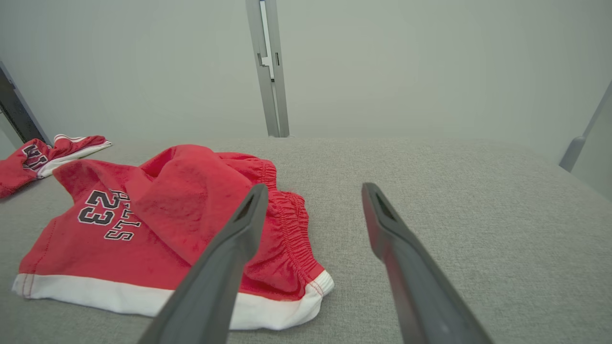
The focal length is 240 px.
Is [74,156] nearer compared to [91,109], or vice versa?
[74,156]

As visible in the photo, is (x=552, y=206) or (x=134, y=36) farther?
(x=134, y=36)

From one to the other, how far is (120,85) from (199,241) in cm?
87.2

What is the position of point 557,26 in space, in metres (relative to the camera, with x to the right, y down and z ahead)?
(0.640, -0.367, 0.561)

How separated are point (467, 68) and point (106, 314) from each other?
0.861 m

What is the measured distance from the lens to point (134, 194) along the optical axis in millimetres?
225

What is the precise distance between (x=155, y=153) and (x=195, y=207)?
0.310 metres

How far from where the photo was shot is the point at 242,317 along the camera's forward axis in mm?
180

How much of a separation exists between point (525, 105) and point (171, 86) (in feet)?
3.588

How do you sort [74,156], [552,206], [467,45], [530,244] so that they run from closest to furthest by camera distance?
[530,244] < [552,206] < [74,156] < [467,45]

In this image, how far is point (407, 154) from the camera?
391 mm

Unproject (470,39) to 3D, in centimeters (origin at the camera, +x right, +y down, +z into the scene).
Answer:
(43.0, -34.4, 60.4)

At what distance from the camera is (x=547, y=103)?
2.142 feet

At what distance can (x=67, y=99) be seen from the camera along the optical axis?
84.5 centimetres

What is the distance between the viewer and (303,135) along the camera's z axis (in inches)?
31.82

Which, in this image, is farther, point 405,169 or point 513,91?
point 513,91

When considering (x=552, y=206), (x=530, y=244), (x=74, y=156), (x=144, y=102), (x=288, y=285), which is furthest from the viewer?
(x=144, y=102)

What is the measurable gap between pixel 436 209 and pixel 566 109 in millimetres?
754

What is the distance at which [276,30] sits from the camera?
25.87 inches

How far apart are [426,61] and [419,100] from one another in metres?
0.105

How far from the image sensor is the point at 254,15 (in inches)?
25.44

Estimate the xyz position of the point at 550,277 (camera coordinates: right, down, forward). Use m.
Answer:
(0.211, 0.092, 0.193)

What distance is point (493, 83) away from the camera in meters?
0.649
